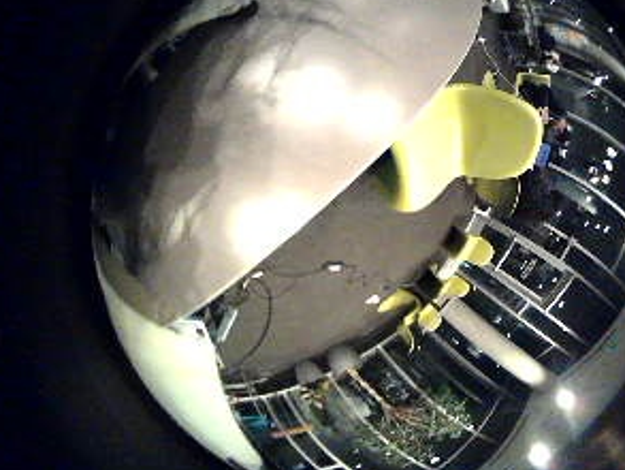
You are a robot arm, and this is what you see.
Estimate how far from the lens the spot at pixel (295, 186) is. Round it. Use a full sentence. From where the picture was taken, the spot at pixel (295, 186) is about 0.10 m away.
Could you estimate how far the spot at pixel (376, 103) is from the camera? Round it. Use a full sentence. The z-distance from the camera to the spot at pixel (376, 103) is 0.08 m.
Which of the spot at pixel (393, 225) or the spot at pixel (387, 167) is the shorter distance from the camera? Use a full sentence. Between the spot at pixel (393, 225) and the spot at pixel (387, 167), the one closer to the camera is the spot at pixel (387, 167).
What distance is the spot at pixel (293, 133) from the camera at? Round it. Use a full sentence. The distance between the camera and the spot at pixel (293, 133) comes out to 0.08 m.
